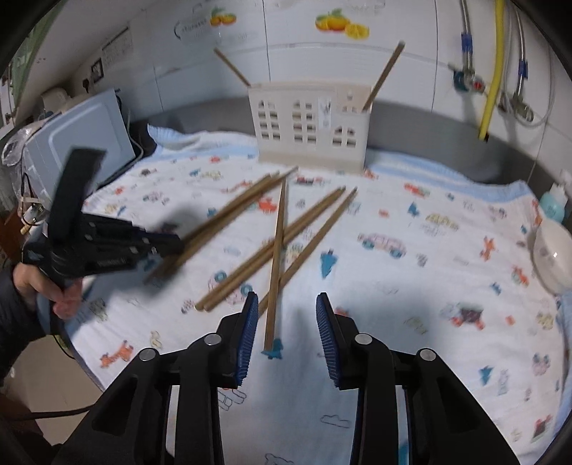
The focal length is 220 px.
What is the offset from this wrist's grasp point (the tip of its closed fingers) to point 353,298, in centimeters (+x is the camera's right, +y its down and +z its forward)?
(5.9, 1.3, 5.7)

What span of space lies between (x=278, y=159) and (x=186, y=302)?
0.279m

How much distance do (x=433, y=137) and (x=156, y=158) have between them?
2.143ft

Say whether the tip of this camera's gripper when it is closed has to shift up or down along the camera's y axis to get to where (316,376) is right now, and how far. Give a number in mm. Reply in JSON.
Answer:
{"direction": "down", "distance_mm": 63}

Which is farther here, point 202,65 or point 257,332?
point 202,65

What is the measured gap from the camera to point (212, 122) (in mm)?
439

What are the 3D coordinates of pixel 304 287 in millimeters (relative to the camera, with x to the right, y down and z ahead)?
(18, 40, 199)

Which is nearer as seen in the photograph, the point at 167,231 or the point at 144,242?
the point at 144,242

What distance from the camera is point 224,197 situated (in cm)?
31.3

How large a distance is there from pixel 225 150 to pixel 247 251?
0.298 meters

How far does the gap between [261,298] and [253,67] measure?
44.4cm

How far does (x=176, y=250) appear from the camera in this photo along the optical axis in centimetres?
22.7

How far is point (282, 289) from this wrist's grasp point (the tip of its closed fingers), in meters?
0.070

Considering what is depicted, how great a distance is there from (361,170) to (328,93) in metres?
0.138

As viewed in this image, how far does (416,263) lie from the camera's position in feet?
0.675

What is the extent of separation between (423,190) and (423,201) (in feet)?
0.120

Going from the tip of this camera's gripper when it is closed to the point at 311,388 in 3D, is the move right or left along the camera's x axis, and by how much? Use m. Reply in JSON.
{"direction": "right", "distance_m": 0.018}

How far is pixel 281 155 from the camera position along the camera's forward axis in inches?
14.06

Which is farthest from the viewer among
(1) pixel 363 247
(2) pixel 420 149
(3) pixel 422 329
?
(2) pixel 420 149

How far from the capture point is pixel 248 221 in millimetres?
269

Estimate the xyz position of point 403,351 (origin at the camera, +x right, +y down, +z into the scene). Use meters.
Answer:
(0.097, 0.088, 0.146)

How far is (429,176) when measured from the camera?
330mm

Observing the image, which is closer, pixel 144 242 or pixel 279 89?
pixel 144 242

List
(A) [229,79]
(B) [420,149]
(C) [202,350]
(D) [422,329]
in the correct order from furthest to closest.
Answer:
(A) [229,79]
(B) [420,149]
(D) [422,329]
(C) [202,350]

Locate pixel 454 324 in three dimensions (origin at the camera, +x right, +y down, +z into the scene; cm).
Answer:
(16.0, 7.6, 15.1)

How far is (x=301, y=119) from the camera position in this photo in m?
0.294

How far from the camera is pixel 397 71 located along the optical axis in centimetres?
27.3
